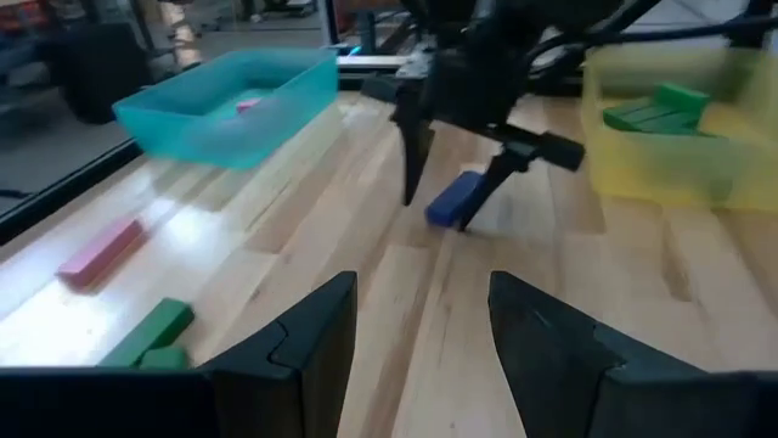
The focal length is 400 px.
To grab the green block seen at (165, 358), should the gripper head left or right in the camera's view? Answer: left
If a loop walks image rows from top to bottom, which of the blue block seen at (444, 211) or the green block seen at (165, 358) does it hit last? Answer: the green block
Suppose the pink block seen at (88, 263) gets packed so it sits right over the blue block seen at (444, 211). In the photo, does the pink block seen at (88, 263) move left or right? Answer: right
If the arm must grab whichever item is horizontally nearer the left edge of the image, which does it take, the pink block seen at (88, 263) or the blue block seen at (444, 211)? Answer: the pink block
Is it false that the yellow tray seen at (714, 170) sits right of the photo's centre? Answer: no
